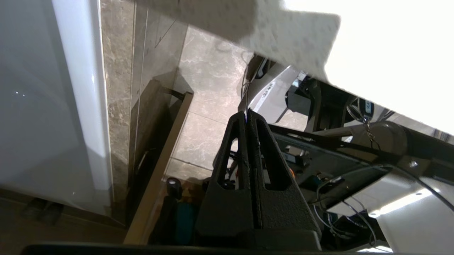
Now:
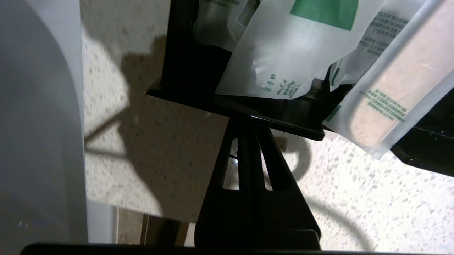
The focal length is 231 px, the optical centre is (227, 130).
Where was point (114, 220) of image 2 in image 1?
[98, 83]
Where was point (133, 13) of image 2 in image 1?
out of view
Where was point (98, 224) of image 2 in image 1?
[80, 84]
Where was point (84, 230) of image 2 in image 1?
[67, 90]
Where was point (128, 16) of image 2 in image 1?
out of view
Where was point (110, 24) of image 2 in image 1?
out of view
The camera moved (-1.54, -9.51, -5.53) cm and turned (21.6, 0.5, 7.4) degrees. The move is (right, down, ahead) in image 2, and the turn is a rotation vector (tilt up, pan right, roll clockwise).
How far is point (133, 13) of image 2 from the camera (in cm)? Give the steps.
In image 1: out of view, so can't triangulate
Estimated depth ≈ 13.5 cm
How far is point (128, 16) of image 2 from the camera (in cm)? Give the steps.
In image 1: out of view, so can't triangulate
Estimated depth ≈ 13.6 cm
